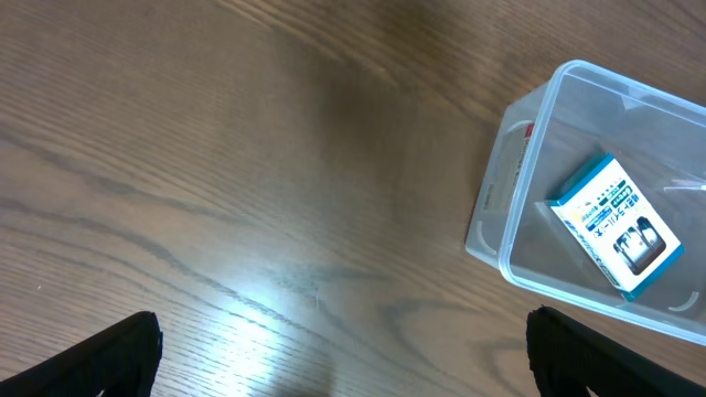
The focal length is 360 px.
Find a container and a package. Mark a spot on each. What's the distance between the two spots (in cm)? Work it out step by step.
Container: at (594, 114), depth: about 36.7 cm
Package: at (623, 235), depth: about 35.5 cm
Difference in the image plane: about 12.6 cm
Depth difference = 36.7 - 35.5 = 1.2 cm
Distance = sqrt(difference in the image plane^2 + depth difference^2) = sqrt(12.6^2 + 1.2^2) = 12.7 cm
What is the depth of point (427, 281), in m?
0.37
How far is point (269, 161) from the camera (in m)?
0.35
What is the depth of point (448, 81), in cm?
37.0
